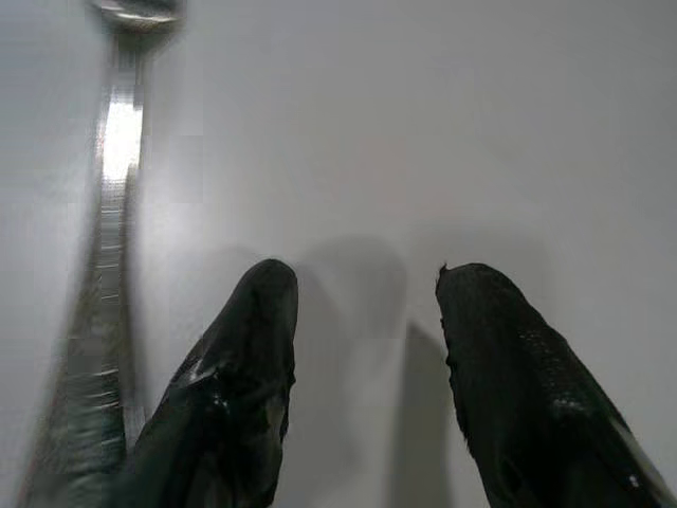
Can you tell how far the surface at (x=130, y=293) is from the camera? Its depth is about 0.103 m.
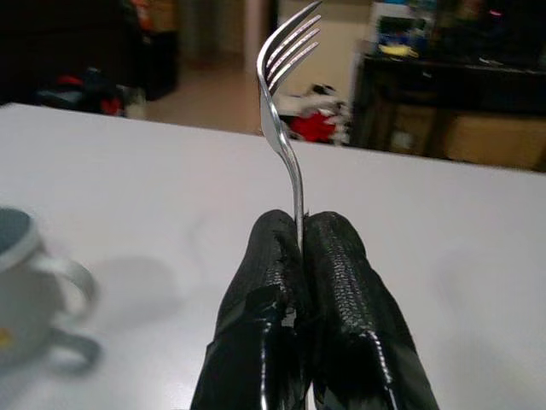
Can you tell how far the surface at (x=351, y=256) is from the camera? Its depth is about 0.072 m.
